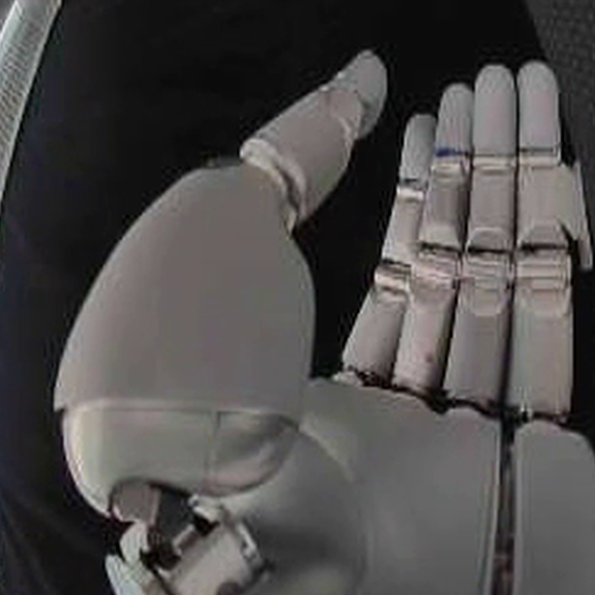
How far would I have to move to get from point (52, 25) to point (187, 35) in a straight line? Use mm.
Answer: 1066
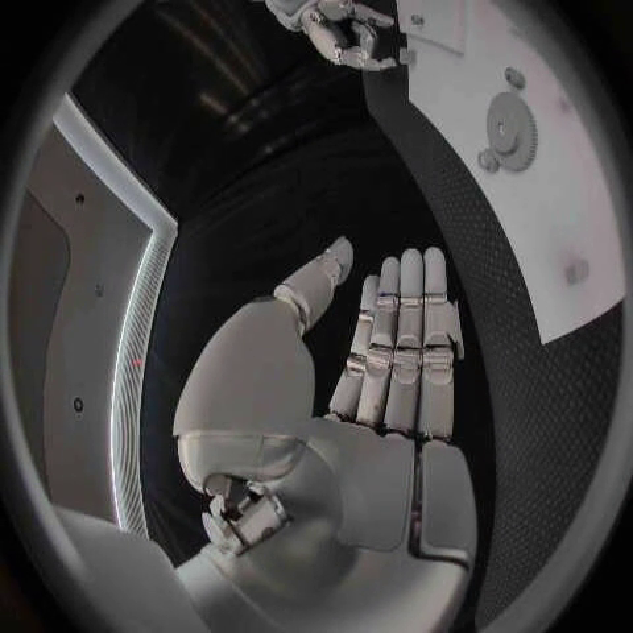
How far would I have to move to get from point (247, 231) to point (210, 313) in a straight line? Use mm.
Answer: 420
